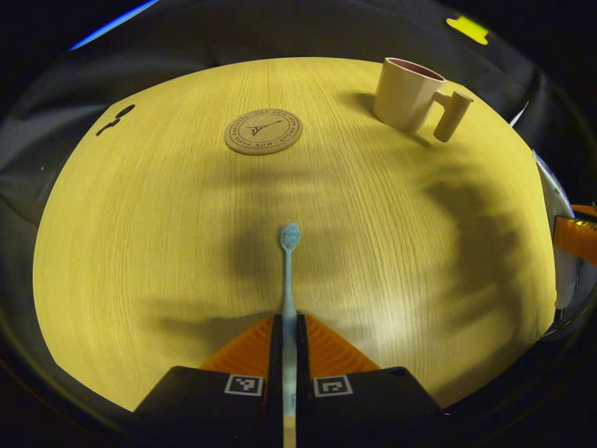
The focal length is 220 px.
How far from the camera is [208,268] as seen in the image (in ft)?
0.516

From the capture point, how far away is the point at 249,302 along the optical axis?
0.147 m

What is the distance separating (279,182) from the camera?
0.192 metres

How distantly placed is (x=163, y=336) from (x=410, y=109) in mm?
360

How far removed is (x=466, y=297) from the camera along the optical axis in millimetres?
136

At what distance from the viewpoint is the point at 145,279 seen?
0.150 meters

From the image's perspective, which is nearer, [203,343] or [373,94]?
[203,343]

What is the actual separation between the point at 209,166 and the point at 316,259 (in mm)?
152

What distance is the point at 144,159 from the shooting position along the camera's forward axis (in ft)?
0.695

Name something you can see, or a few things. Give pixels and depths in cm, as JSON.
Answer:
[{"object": "bench", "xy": [147, 252], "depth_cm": 16.1}, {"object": "pale blue toothbrush", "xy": [289, 298], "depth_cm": 14.2}]

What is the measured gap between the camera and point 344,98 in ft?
0.788

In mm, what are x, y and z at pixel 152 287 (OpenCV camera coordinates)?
(-130, 64, 148)

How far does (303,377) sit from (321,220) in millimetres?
133

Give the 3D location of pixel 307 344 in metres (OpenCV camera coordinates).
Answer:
(0.005, 0.075, 0.099)

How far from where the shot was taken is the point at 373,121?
222 mm

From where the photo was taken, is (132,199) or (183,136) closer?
(132,199)

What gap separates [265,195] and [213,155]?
0.087 metres

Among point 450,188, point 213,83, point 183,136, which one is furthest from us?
point 213,83
